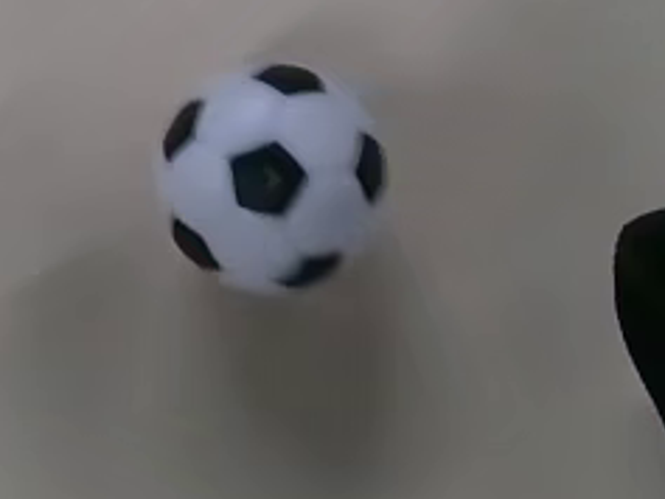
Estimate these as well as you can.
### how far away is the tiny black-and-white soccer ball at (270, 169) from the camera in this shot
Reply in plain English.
The estimated depth of the tiny black-and-white soccer ball at (270, 169) from the camera is 105 millimetres.

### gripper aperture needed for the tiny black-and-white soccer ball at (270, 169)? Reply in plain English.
The width of the tiny black-and-white soccer ball at (270, 169) is 22 millimetres.

